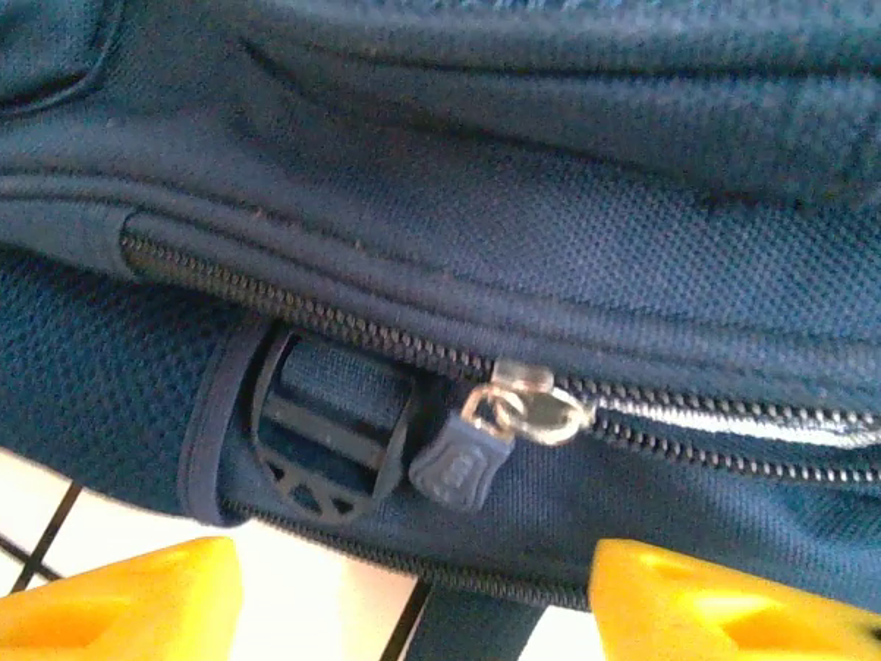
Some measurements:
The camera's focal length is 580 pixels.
end effector lateral offset to the black plastic buckle at pixel (332, 465) - 1.5 centimetres left.
hand-frame displacement to the bag at pixel (198, 333) - 4.1 centimetres left, 2.7 centimetres up and 3.1 centimetres forward.
fingertips to the black plastic buckle at pixel (332, 465) along approach axis - 1.5 centimetres.
